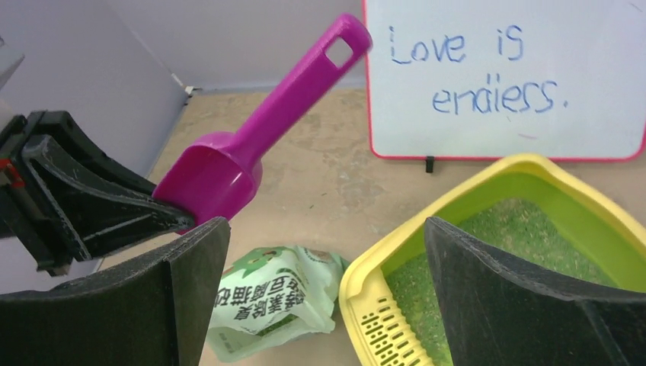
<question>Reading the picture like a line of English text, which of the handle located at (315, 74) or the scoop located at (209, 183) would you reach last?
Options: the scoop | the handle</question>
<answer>the handle</answer>
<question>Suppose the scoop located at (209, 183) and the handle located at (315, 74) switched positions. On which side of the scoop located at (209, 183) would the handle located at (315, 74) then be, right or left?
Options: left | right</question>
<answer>left</answer>
